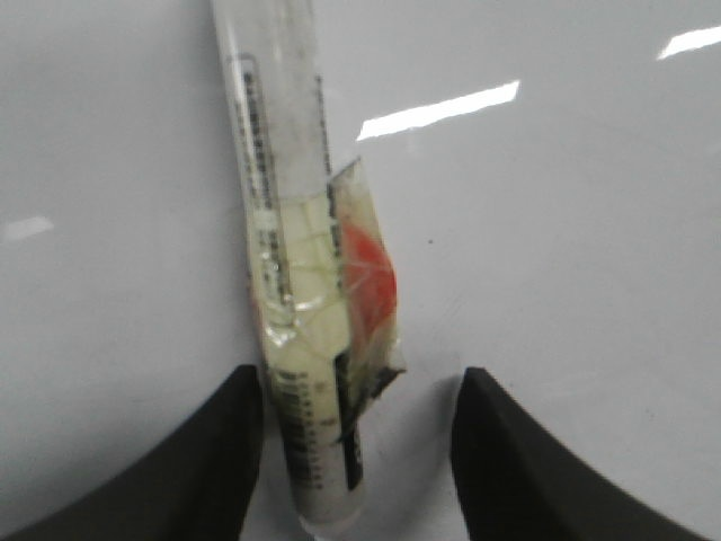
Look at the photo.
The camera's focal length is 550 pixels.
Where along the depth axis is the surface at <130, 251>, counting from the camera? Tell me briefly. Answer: Somewhere near 4.5 in.
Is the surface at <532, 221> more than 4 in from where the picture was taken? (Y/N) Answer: Y.
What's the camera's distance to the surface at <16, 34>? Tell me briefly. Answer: Somewhere near 4.1 in.
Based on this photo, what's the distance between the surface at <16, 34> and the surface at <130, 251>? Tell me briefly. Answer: About 1.8 in, straight-line.
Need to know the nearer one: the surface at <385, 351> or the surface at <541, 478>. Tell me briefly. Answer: Closer: the surface at <541, 478>
